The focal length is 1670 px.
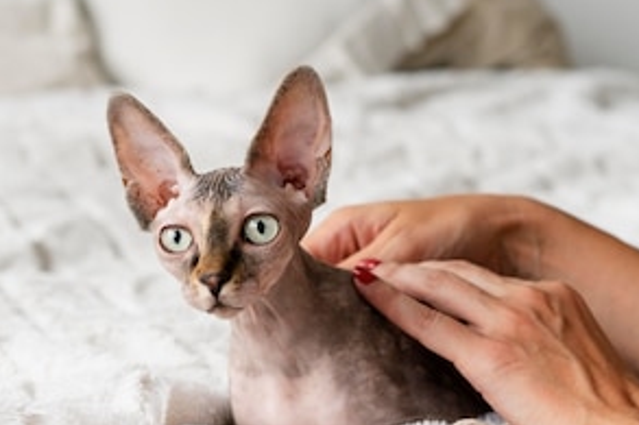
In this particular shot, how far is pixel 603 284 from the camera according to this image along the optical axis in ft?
4.00

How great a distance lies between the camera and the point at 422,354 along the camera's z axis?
3.29 feet

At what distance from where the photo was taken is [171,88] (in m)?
2.46

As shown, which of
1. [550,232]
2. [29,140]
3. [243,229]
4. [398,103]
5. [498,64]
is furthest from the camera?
[498,64]

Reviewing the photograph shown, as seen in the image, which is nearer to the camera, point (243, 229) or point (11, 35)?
point (243, 229)

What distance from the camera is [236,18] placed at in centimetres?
253

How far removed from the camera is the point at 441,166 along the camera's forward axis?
1.96m

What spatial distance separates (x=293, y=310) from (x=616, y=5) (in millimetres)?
2844

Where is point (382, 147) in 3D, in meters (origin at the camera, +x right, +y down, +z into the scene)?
(0.08, -0.08, 2.01)

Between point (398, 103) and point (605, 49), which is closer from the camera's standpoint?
point (398, 103)

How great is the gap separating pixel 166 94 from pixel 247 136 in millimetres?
352

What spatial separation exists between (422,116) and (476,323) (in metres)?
1.27

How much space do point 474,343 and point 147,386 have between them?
8.1 inches

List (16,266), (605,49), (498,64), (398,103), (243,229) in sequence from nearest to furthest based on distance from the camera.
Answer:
(243,229) < (16,266) < (398,103) < (498,64) < (605,49)

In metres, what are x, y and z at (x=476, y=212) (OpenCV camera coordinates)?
(0.11, 0.00, 1.19)

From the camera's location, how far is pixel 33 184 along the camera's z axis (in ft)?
5.78

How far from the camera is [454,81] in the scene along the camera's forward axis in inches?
99.1

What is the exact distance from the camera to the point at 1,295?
1.33m

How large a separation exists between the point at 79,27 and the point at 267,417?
1.60 meters

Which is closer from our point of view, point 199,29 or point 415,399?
point 415,399

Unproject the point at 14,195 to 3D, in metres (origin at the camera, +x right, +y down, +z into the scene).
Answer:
(-0.32, -0.02, 1.72)

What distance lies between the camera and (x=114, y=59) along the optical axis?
8.34ft

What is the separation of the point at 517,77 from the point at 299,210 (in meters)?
1.79
